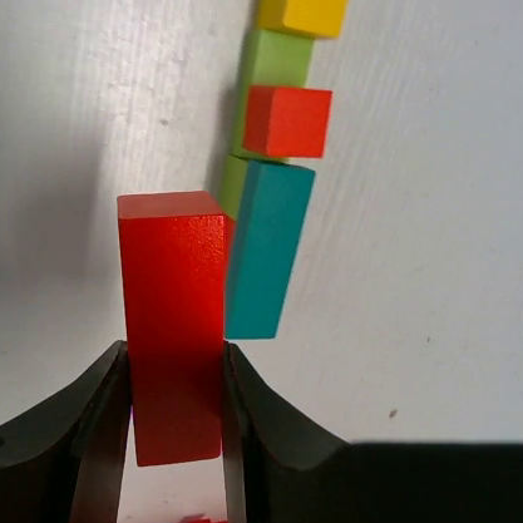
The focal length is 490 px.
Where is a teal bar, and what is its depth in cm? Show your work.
Position in the image: (277, 190)
Edges: (248, 337), (282, 165)
Size in the image = sqrt((282 - 248)^2 + (337 - 165)^2) = 175 px
Real size: about 7.4 cm
Distance = focal length * real size / size in the image = 490 * 7.4 / 175 = 20.7 cm
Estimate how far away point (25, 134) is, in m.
0.191
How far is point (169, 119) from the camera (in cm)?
20.5
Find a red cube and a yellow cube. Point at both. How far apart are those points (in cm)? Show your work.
Red cube: pixel (286, 116), depth: about 18.2 cm
Yellow cube: pixel (314, 14), depth: about 18.3 cm
Difference in the image plane: about 4.0 cm
Depth difference = 18.3 - 18.2 = 0.1 cm
Distance = sqrt(difference in the image plane^2 + depth difference^2) = sqrt(4.0^2 + 0.1^2) = 4.0 cm
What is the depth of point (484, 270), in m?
0.297
